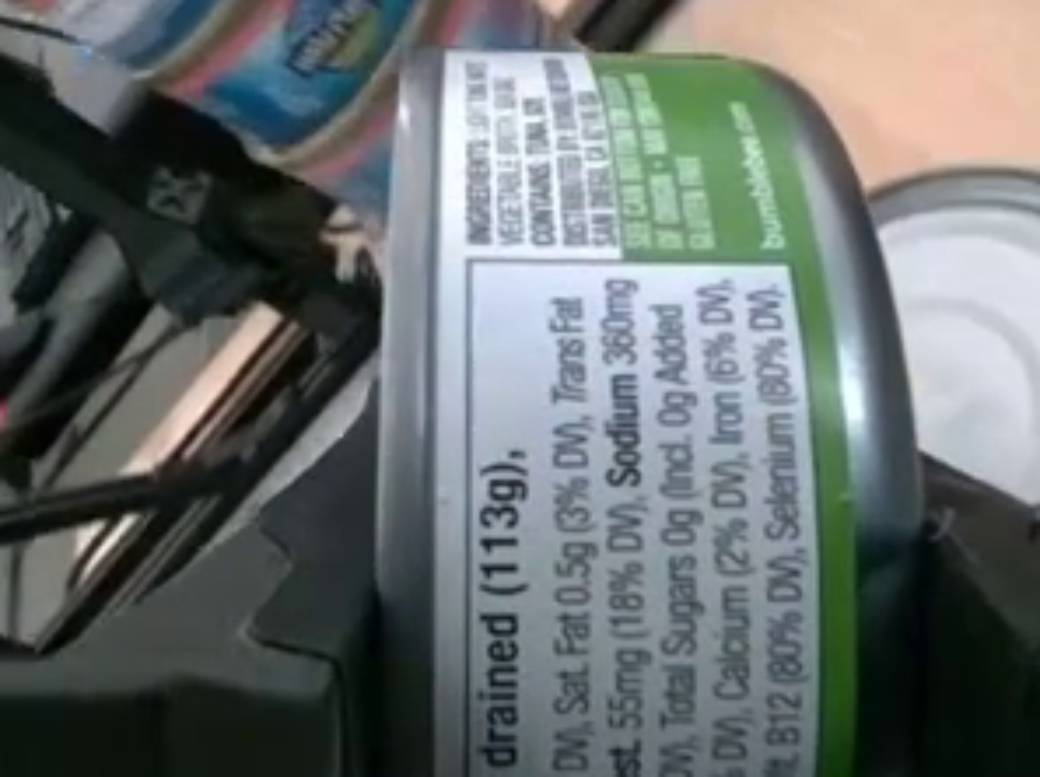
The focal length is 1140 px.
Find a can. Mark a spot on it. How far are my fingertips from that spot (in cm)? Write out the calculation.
Where the fingertips would meet: pixel (610, 428), depth ~ 10.9 cm
Can: pixel (649, 526), depth ~ 7.7 cm
Forward = object depth - fingertip depth = 7.7 - 10.9 = -3.2 cm
Right of the fingertips ~ 0.0 cm
Down from the fingertips ~ 0.1 cm
Total distance = sqrt(forward**2 + right**2 + down**2) = sqrt((-3.2)**2 + 0.0**2 + 0.1**2) = 3.2 cm
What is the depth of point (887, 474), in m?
0.080
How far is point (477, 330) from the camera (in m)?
0.082
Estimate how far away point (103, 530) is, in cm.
89.3
